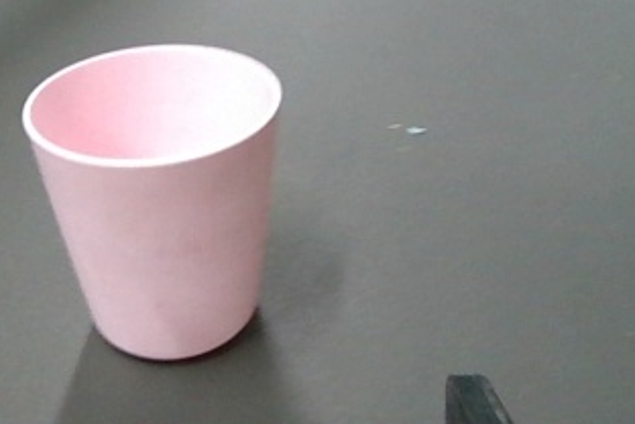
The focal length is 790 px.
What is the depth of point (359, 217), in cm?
31.9
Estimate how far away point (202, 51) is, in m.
0.267
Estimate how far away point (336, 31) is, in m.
0.491
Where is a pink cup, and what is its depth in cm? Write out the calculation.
Pixel: (151, 137)
Edge pixels: (151, 47), (151, 357)
Size in pixels = 357 - 47 = 310 px
Actual size ~ 10.2 cm
Distance = focal length * actual size / size in pixels = 790 * 10.2 / 310 = 26.0 cm
